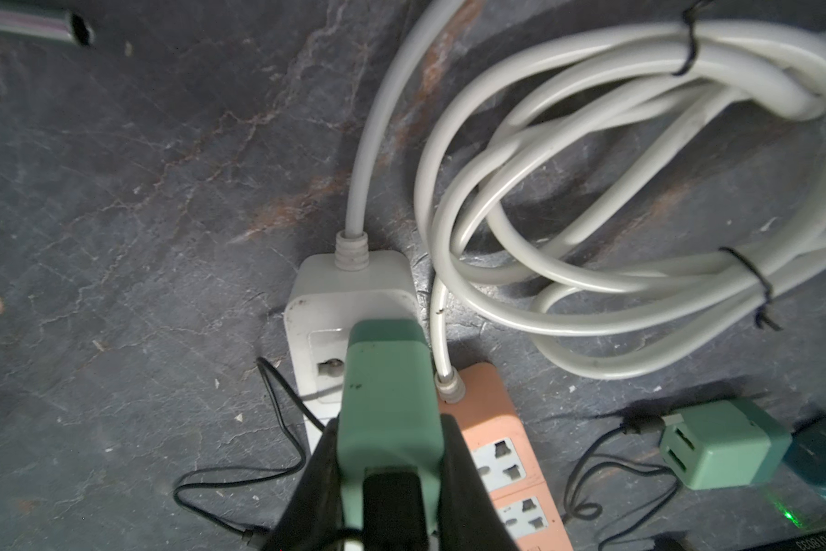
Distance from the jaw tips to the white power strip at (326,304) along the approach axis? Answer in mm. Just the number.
28
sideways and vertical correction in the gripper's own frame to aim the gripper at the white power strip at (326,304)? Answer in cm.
left: 2.2, up: 2.9
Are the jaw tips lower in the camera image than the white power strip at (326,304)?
yes
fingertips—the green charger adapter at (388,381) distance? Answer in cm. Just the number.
2.0
